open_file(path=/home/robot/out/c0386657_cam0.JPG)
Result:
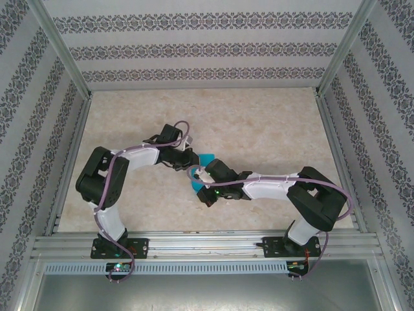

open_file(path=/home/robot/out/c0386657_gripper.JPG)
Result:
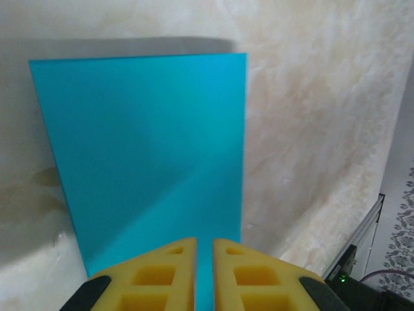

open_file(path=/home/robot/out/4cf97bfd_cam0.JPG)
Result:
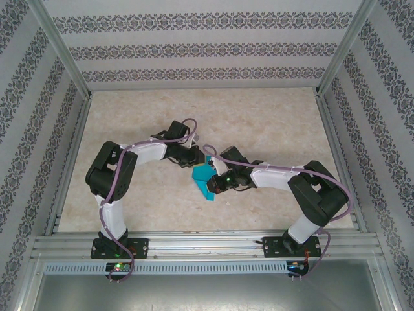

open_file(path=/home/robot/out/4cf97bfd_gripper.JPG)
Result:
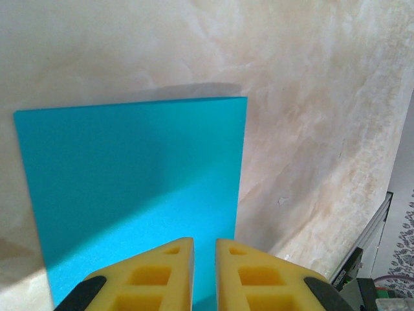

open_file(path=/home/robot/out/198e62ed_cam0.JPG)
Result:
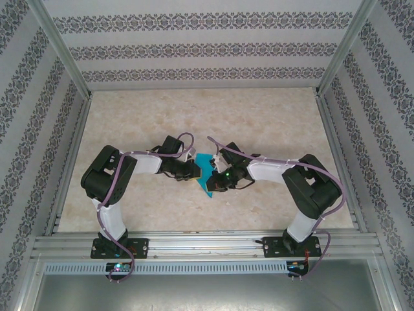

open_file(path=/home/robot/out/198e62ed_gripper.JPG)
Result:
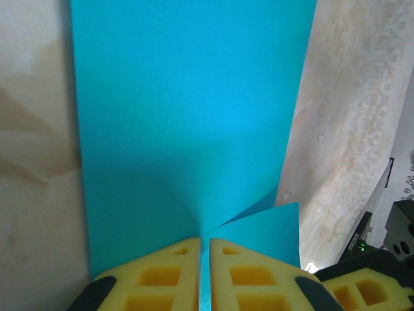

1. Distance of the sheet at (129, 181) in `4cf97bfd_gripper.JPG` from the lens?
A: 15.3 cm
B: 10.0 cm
B
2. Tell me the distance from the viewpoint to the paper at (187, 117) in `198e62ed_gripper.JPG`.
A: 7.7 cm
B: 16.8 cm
A
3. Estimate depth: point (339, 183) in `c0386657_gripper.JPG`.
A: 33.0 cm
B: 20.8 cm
A
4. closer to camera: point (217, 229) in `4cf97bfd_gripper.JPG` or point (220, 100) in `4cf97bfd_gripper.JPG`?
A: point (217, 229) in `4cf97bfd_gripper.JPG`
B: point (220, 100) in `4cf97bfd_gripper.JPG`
B
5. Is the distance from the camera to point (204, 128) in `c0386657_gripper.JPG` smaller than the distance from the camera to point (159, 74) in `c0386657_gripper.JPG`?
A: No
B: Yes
A
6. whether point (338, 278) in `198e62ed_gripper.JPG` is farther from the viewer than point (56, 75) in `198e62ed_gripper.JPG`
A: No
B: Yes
B
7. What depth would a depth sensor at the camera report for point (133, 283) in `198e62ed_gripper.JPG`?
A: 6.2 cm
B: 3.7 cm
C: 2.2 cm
A
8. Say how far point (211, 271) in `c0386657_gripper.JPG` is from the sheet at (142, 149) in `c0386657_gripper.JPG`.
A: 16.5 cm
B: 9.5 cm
B
